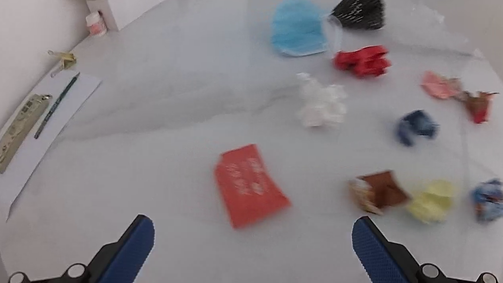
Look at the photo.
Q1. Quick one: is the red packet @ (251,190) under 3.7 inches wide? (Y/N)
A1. Y.

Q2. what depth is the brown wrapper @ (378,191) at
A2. Around 8.6 inches.

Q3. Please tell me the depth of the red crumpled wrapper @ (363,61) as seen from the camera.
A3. Around 11.6 inches.

